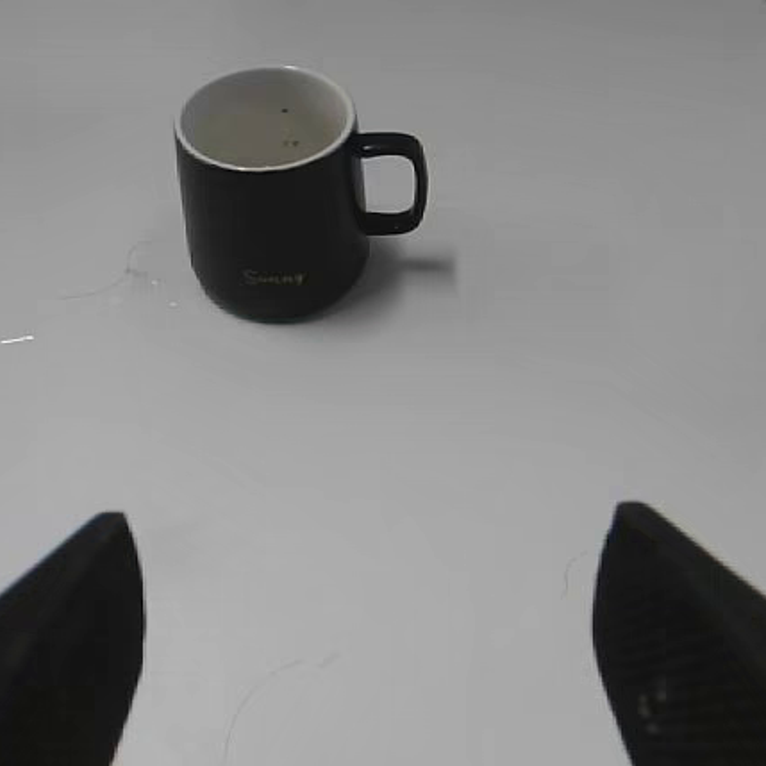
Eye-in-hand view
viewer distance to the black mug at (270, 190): 36.8 centimeters
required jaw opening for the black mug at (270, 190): 11.2 centimeters
